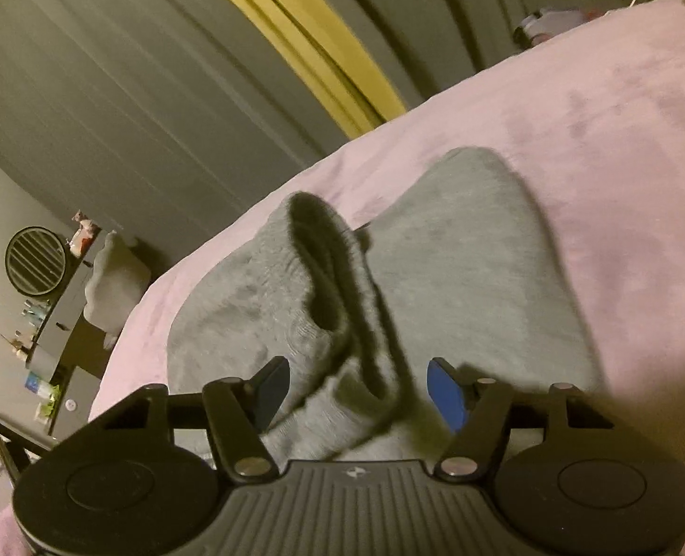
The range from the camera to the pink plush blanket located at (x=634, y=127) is 18.9 centimeters.
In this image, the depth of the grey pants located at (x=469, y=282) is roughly 18.2 centimeters.
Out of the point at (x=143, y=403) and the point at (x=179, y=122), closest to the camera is the point at (x=143, y=403).
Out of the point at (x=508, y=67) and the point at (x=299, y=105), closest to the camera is the point at (x=508, y=67).
